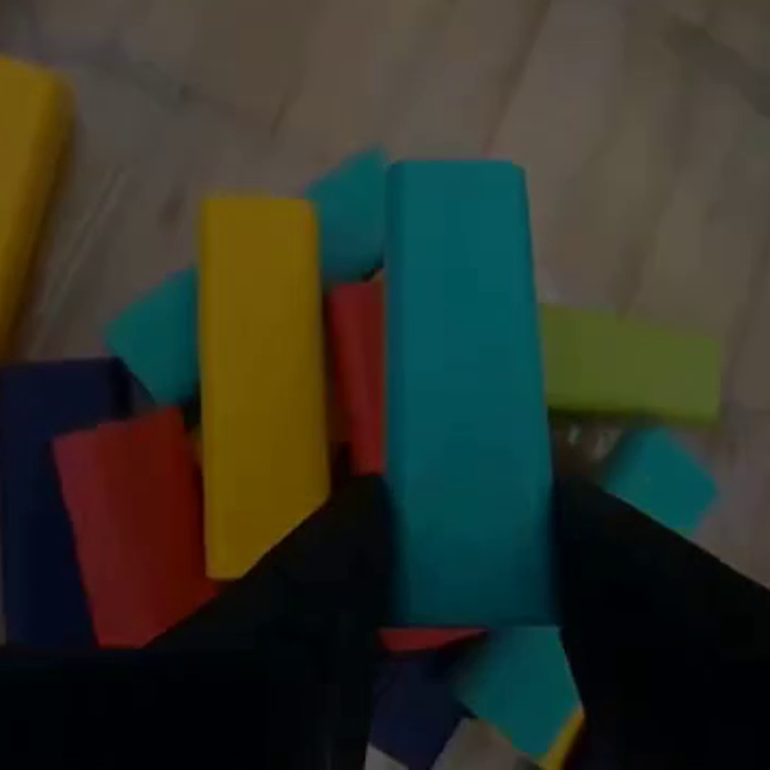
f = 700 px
Would a 2 inches slot accommodate the blue block near <468, 476> widthwise?
Yes.
Looking at this photo, is the blue block near <468, 476> or the red block near <128, 466> farther from where the picture was taken?
The red block.
